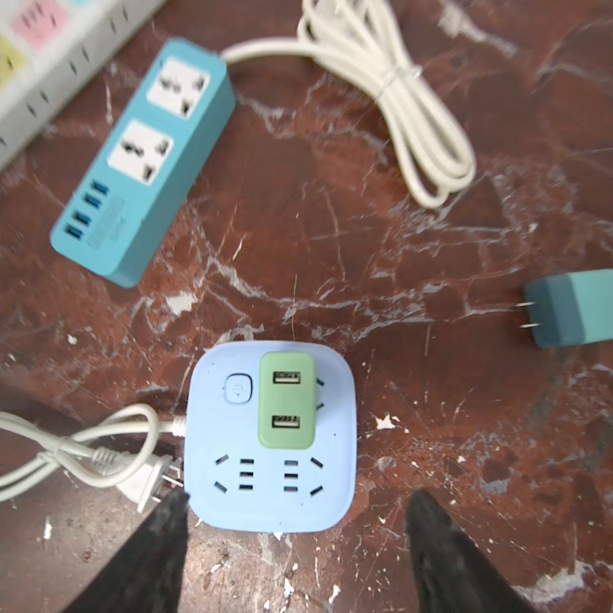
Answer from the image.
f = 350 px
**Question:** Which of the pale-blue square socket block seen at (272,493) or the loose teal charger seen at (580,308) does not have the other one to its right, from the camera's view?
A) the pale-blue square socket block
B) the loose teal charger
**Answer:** B

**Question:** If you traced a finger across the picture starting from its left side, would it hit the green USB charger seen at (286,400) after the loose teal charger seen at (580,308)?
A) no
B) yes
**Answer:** A

